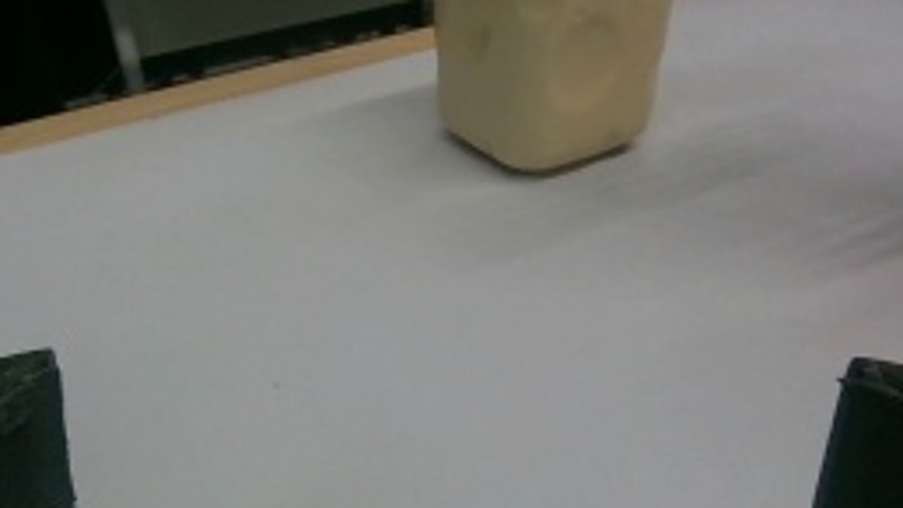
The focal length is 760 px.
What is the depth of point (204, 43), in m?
1.706
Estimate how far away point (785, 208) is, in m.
0.313
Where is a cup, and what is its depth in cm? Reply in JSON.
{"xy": [558, 40], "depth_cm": 30.0}
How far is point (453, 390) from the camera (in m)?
0.242
